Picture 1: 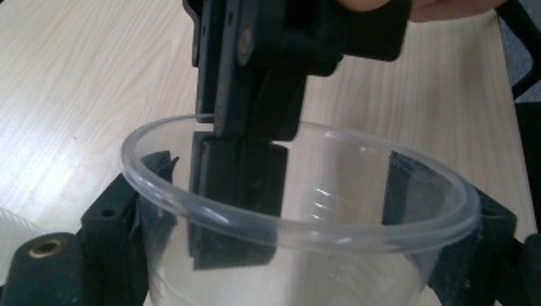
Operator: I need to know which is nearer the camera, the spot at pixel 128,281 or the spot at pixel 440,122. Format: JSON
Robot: {"answer": "spot at pixel 128,281"}
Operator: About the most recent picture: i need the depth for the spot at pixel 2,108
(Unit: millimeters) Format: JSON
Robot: {"answer_mm": 310}
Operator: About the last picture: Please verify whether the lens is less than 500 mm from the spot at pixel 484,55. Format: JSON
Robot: {"answer": true}
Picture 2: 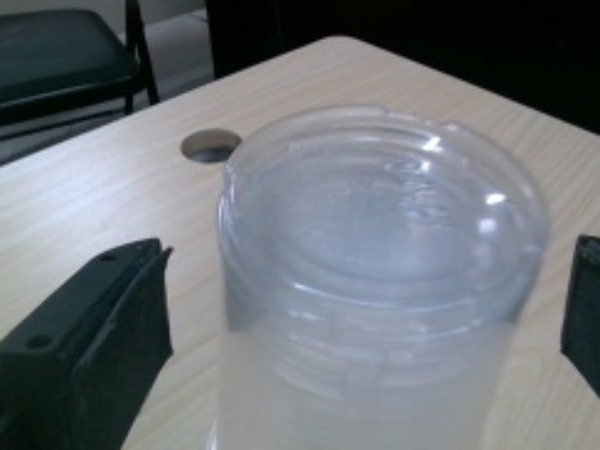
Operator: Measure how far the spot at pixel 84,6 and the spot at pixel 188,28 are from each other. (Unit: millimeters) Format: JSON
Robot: {"answer_mm": 526}
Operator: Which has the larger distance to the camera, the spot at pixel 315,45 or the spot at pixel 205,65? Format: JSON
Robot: {"answer": "spot at pixel 205,65"}
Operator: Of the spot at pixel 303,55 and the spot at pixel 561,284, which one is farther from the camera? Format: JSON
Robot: {"answer": "spot at pixel 303,55"}
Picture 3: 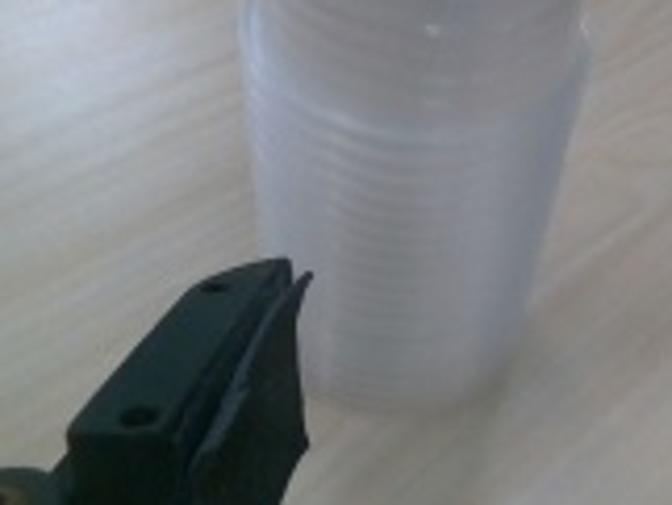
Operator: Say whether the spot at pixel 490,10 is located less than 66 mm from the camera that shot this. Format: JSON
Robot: {"answer": false}
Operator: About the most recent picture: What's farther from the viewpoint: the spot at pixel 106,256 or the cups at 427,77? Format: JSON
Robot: {"answer": "spot at pixel 106,256"}
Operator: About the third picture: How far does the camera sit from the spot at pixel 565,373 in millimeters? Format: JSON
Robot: {"answer_mm": 243}
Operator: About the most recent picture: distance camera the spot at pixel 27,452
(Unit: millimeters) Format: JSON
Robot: {"answer_mm": 228}
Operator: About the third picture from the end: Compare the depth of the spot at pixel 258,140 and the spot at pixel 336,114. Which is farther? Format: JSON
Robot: {"answer": "spot at pixel 336,114"}
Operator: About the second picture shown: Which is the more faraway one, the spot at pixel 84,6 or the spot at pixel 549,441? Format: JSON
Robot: {"answer": "spot at pixel 84,6"}
